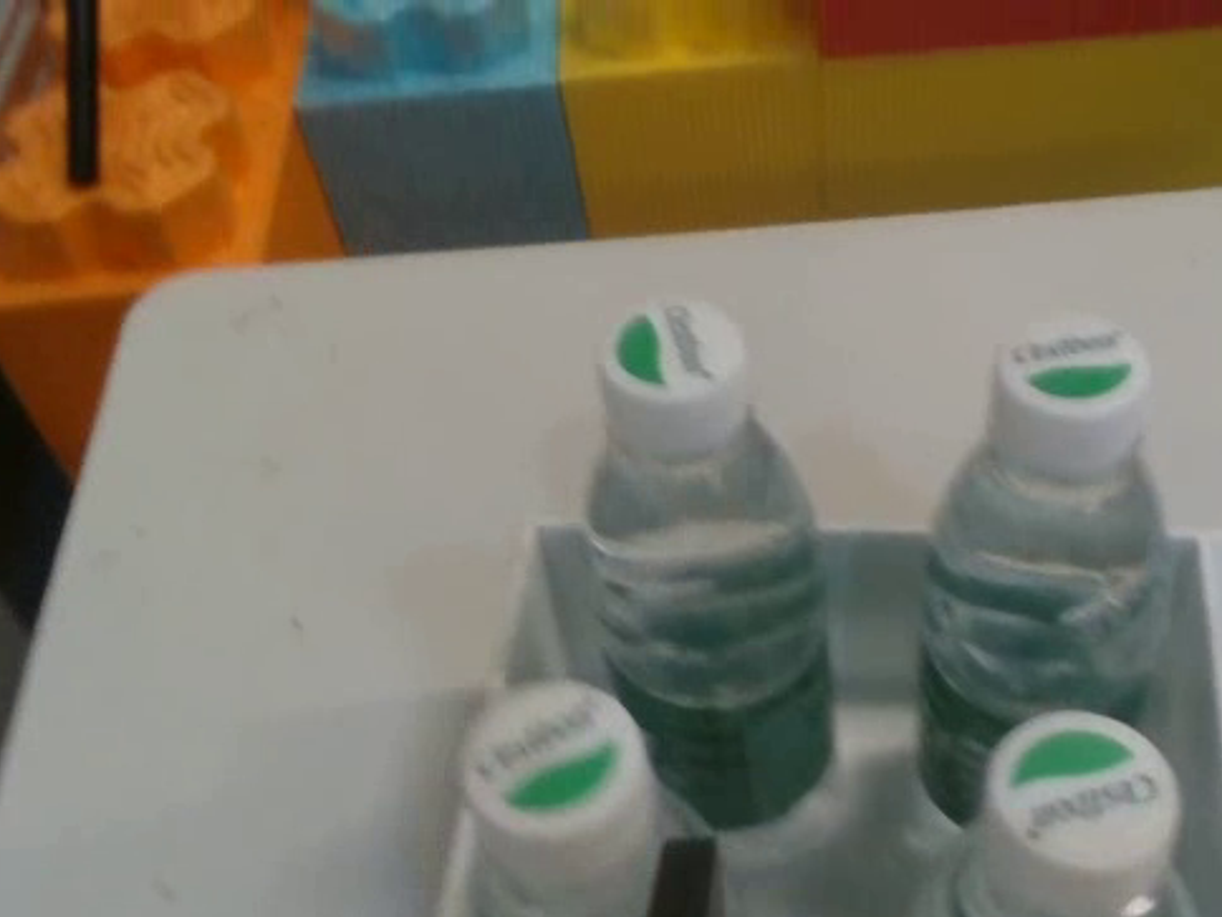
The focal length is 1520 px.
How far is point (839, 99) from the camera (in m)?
0.889
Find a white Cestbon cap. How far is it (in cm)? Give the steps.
Pixel: (1084, 807)
Edges: (985, 796), (1175, 839)
Span in pixels = √((1175 − 985)² + (839 − 796)²) = 195 px
Real span ≈ 3.3 cm
Depth = focal length × real span / span in pixels = 1520 × 3.3 / 195 = 25.7 cm
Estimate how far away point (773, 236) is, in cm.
63.8
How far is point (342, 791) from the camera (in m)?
0.484
